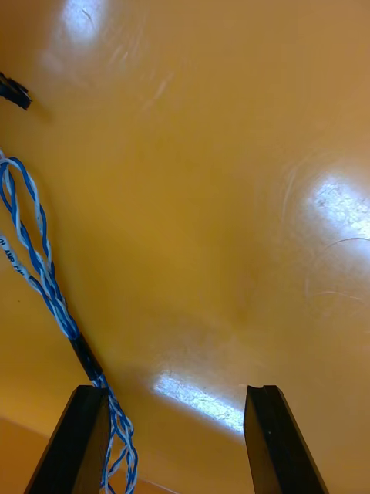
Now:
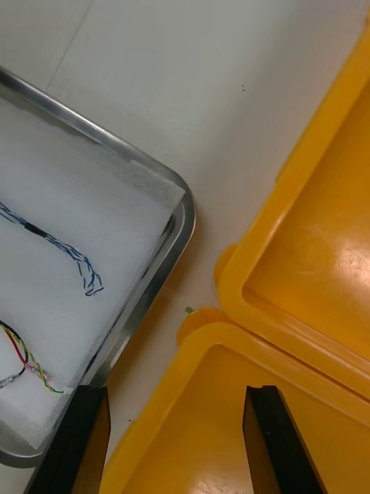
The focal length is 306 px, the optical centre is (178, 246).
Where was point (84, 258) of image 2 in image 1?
out of view
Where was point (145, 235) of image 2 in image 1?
out of view
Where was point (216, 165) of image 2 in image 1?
out of view
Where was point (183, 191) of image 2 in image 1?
out of view
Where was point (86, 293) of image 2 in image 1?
out of view
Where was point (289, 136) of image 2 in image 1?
out of view
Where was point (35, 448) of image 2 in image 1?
out of view
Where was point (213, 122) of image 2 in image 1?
out of view
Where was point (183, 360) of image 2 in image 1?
out of view
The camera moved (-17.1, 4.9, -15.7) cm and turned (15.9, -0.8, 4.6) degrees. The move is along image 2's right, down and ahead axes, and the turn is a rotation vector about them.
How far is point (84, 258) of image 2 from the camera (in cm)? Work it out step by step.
Match in image 1: out of view, so can't triangulate
Depth ≈ 24.9 cm
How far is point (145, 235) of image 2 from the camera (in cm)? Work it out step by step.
Match in image 1: out of view, so can't triangulate
Depth ≈ 24.9 cm
